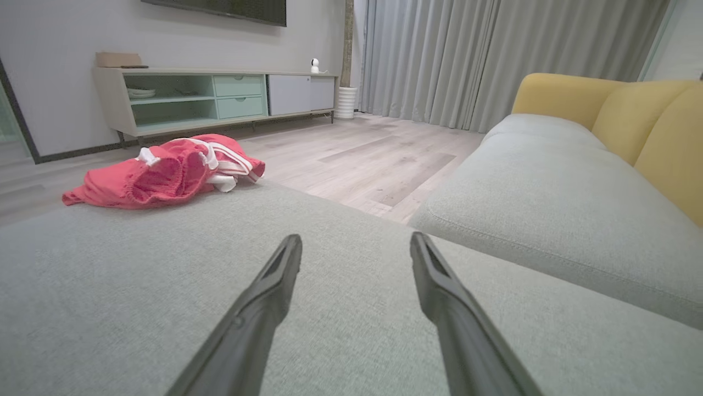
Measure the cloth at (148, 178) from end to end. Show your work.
Real size ~ 29.5 cm
Edge pixels: (63, 201), (244, 154)
Size in pixels = sqrt((244 - 63)**2 + (201 - 154)**2) = 187 px
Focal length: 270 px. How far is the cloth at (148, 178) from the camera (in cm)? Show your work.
Depth = focal length * real size / size in pixels = 270 * 29.5 / 187 = 42.6 cm
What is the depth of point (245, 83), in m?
2.06
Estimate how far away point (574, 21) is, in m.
2.52
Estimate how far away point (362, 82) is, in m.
3.92
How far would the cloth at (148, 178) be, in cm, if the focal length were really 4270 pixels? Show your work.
Depth = focal length * real size / size in pixels = 4270 * 29.5 / 187 = 673.6 cm
